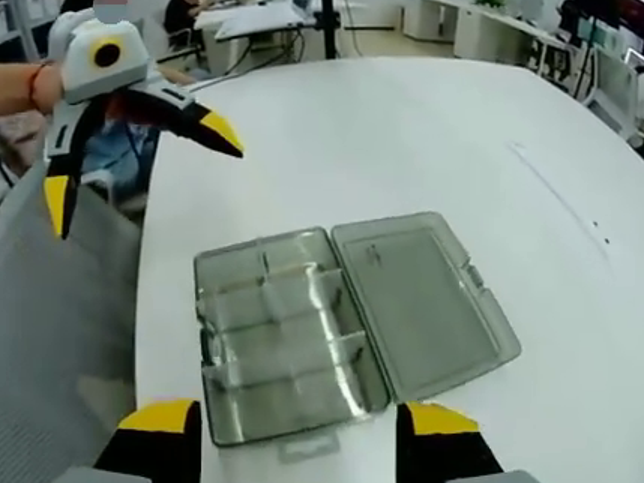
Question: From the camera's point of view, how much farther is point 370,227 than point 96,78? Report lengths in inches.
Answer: 4

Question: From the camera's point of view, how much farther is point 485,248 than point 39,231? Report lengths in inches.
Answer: 4

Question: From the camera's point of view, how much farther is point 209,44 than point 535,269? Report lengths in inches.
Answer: 77

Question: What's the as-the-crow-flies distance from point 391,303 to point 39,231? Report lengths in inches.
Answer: 13

